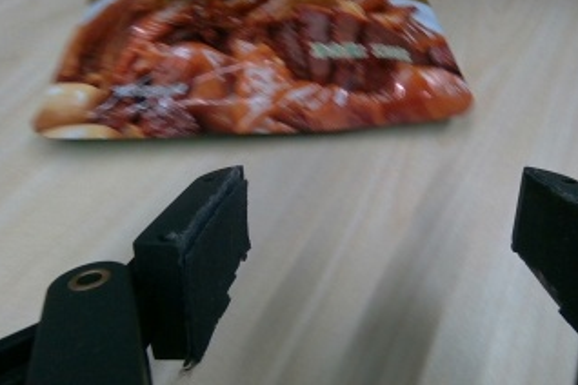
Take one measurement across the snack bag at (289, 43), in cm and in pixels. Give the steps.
Actual size ~ 15.9 cm
Edges: (68, 43), (446, 43)
Size in the image = 446 - 68 = 378 px
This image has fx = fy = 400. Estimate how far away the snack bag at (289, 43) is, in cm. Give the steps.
Depth = focal length * actual size / size in the image = 400 * 15.9 / 378 = 16.8 cm
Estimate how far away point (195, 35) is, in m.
0.160
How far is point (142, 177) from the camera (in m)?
0.139
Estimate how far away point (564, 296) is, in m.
0.082
